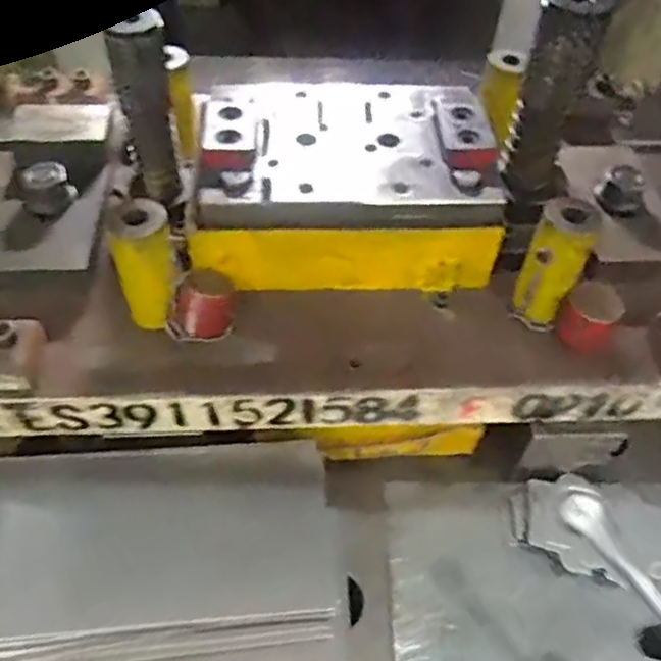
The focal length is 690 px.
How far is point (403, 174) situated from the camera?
1.698 ft

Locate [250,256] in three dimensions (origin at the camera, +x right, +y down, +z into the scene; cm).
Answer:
(-6.1, -5.7, 53.1)

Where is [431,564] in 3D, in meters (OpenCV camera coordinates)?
(0.081, 0.187, 0.552)

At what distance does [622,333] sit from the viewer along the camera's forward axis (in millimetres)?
529

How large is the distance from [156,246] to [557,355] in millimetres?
309

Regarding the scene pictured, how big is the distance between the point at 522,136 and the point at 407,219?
4.84 inches

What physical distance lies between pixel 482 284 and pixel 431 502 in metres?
0.19

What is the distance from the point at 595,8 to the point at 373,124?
0.18 metres

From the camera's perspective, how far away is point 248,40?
92.65 inches

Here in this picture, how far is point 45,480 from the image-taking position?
0.47 meters

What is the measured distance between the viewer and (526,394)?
1.669 feet

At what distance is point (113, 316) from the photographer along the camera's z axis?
1.736 feet

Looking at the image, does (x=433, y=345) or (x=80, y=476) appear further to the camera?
(x=433, y=345)

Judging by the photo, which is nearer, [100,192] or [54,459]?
[54,459]

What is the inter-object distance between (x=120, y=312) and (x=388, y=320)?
212 mm

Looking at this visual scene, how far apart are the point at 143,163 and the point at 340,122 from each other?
6.27 inches

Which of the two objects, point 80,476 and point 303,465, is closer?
point 80,476

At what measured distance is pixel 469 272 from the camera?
54.8cm

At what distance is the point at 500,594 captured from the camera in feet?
1.76

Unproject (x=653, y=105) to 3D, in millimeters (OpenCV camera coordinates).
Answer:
(481, -335, 1031)

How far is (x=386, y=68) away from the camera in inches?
54.79
